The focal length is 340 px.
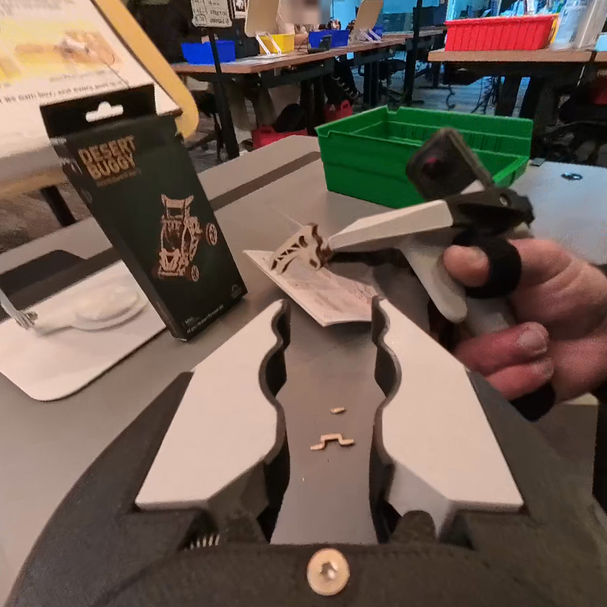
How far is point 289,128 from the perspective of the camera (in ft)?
9.652

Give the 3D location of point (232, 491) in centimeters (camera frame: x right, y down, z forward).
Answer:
(-1.3, 3.6, 6.3)

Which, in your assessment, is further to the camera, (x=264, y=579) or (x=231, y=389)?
(x=231, y=389)

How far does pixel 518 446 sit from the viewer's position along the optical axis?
0.215ft

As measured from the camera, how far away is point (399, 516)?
0.201 m

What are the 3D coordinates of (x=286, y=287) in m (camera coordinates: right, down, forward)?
(-0.015, -0.014, 0.342)

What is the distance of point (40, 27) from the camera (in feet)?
1.100

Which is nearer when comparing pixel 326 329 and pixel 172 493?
pixel 172 493

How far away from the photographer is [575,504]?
0.177ft

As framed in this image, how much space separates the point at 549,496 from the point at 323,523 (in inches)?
7.28

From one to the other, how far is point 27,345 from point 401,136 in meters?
0.699

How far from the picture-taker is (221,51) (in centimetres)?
248.8

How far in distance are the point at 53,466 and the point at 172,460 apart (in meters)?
0.266

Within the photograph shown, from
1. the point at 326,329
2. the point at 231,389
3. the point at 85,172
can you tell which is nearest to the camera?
the point at 231,389

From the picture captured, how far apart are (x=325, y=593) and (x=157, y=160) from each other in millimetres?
339

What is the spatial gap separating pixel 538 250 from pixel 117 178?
303mm

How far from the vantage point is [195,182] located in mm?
344

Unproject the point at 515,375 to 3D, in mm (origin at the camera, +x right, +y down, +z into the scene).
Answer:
(117, 39, 173)

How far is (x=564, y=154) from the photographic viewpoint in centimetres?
229.6

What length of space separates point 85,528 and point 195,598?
2.7 cm

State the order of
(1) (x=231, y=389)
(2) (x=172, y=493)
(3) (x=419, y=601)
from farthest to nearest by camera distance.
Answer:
(1) (x=231, y=389)
(2) (x=172, y=493)
(3) (x=419, y=601)

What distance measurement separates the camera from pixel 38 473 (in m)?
0.257
